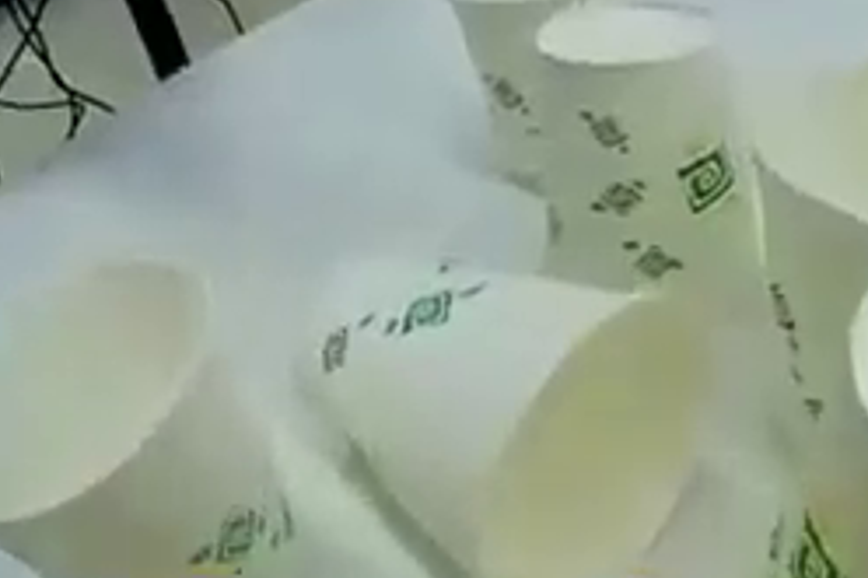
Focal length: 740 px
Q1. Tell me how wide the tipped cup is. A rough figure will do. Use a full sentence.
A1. The width across the tipped cup works out to 6 centimetres.

